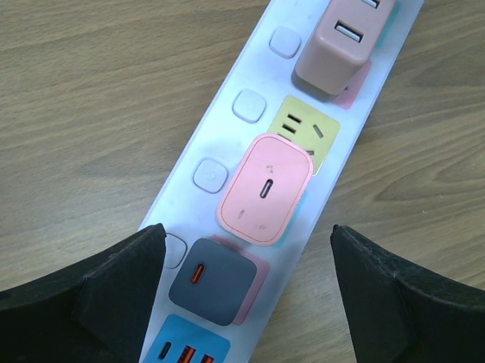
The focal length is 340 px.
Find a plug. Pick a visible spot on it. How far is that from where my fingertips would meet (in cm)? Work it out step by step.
Where the fingertips would meet: pixel (248, 231), depth ≈ 14.9 cm
Plug: pixel (339, 47), depth ≈ 13.9 cm
Ahead = object depth - fingertip depth = 13.9 - 14.9 = -1.0 cm
Right of the fingertips ≈ 3.8 cm
Down from the fingertips ≈ -7.7 cm
Total distance = √(ahead² + right² + down²) = √((-1.0)² + 3.8² + (-7.7)²) = 8.6 cm
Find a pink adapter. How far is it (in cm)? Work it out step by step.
Pixel: (271, 177)
Edges: (241, 238), (289, 142)
Size in pixels = √((289 - 241)² + (238 - 142)²) = 107 px
Physical size ≈ 4.2 cm
Depth = focal length · physical size / size in pixels = 340 · 4.2 / 107 = 13.3 cm
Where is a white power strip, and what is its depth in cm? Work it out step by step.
Pixel: (187, 200)
Edges: (185, 147), (319, 212)
Size in pixels = √((319 - 185)² + (212 - 147)²) = 149 px
Physical size ≈ 7.6 cm
Depth = focal length · physical size / size in pixels = 340 · 7.6 / 149 = 17.3 cm
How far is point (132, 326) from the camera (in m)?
0.112
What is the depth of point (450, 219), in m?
0.218
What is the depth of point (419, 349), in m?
0.069
